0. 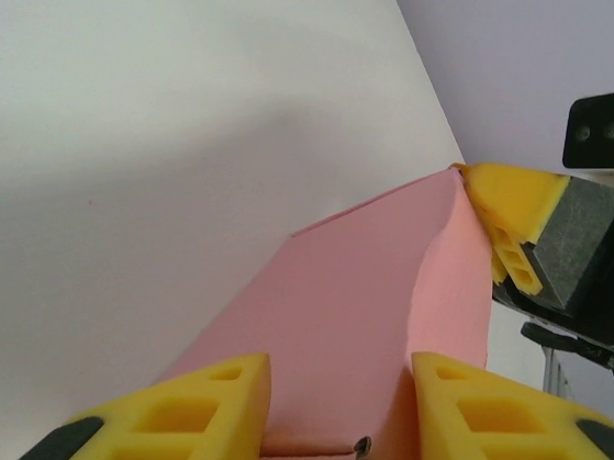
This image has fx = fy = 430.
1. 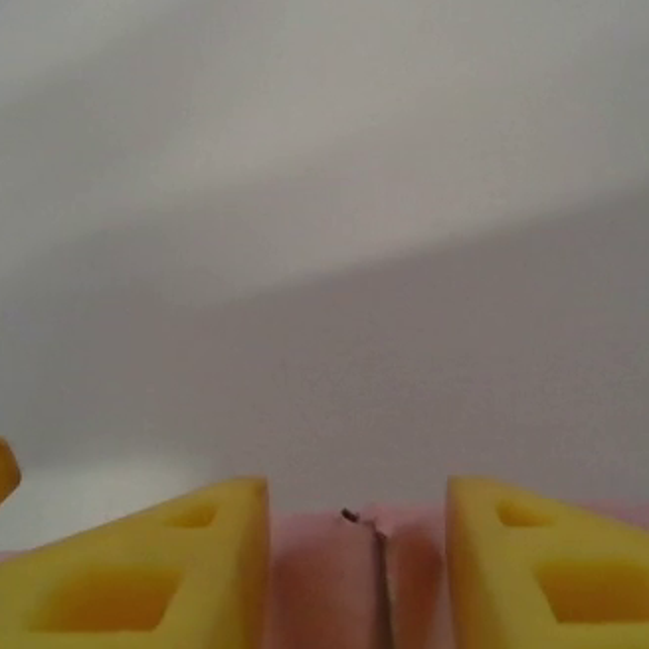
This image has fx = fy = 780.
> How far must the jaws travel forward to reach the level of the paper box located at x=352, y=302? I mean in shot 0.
3.6 centimeters
